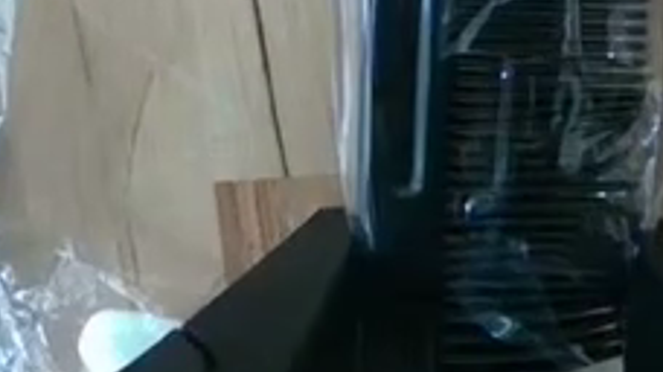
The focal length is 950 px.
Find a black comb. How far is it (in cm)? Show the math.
Pixel: (507, 68)
Edge pixels: (364, 141), (646, 160)
Span in the image = sqrt((646 - 364)**2 + (160 - 141)**2) = 283 px
Physical span ~ 2.5 cm
Depth = focal length * physical span / span in the image = 950 * 2.5 / 283 = 8.4 cm
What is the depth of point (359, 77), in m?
0.086
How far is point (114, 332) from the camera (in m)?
0.098
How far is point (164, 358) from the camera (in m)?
0.070
